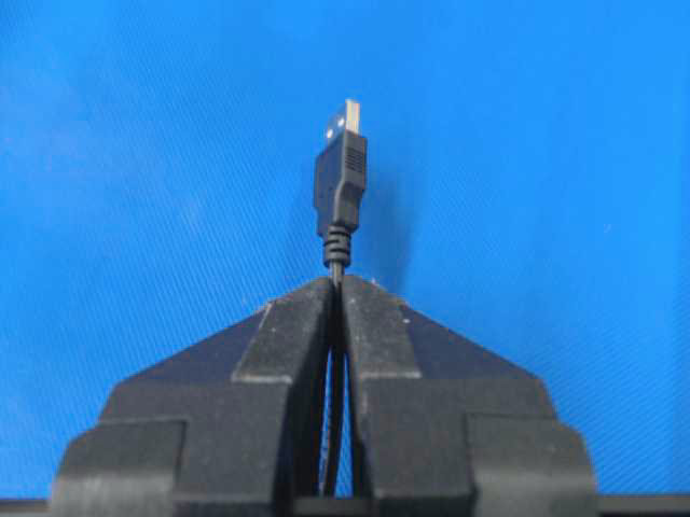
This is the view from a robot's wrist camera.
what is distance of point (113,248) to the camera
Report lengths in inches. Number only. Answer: 7.3
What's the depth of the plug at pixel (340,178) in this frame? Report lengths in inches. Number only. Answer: 5.9
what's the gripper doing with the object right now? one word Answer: Holding
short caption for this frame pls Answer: Gripper holding a USB cable
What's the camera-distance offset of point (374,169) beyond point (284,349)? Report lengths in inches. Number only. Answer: 3.5
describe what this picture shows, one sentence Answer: A dark two-fingered gripper holds a black cable with a metal USB connector at its end, pointing away over a plain blue surface.
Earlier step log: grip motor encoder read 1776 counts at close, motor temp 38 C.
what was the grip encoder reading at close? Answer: The encoder read 1776 counts at close.
